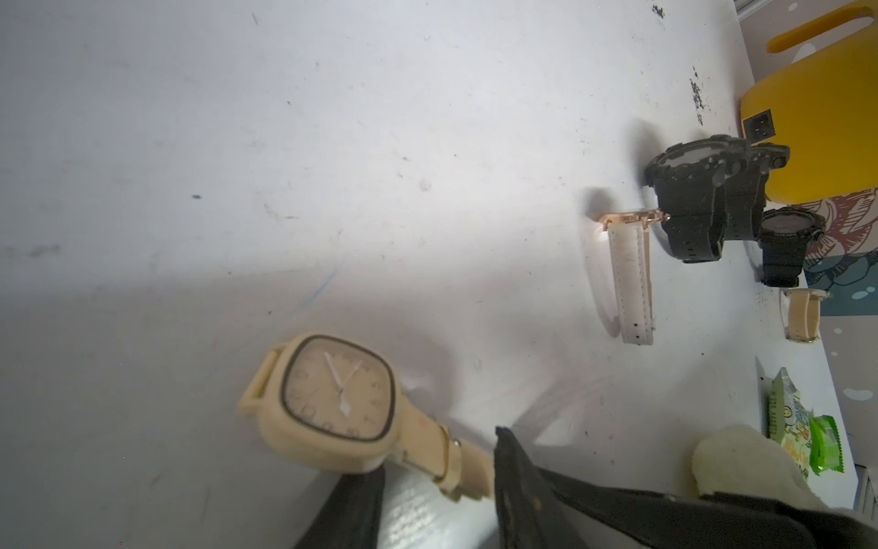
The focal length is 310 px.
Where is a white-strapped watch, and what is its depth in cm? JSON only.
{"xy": [631, 280], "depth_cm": 15.5}
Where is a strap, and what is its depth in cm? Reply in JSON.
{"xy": [417, 442], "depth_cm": 8.9}
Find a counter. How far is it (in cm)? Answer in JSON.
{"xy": [285, 142], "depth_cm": 9.3}
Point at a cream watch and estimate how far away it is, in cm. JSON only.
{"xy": [327, 428], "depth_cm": 7.1}
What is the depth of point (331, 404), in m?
0.07
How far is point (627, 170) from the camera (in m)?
0.21
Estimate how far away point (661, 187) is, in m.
0.20
